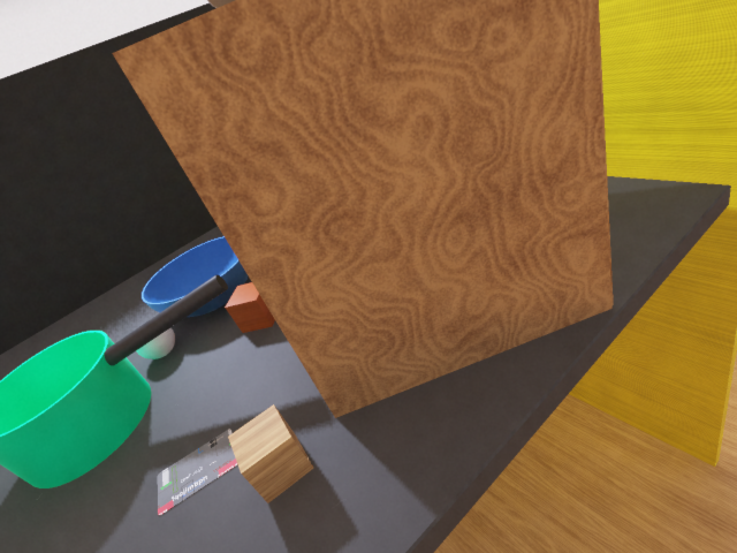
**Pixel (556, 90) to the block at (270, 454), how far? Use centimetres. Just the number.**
36.5

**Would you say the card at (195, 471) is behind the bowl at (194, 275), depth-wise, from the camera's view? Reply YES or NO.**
NO.

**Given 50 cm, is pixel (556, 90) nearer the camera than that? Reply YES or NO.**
YES.

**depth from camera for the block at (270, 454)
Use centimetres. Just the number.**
36.3

